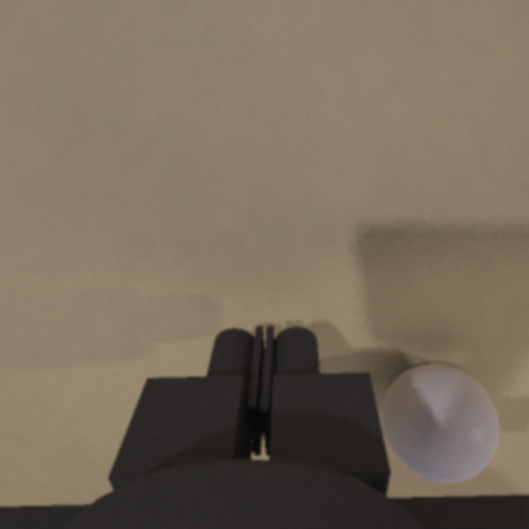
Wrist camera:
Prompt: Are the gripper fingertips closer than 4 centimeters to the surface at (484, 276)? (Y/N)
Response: N

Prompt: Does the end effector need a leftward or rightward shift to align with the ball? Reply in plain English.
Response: Right, that's it.

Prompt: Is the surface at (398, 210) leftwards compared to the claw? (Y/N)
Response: N

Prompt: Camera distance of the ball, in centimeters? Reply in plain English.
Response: Roughly 12.9 centimeters from the viewpoint.

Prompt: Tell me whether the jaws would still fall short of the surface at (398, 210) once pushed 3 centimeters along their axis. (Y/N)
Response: N

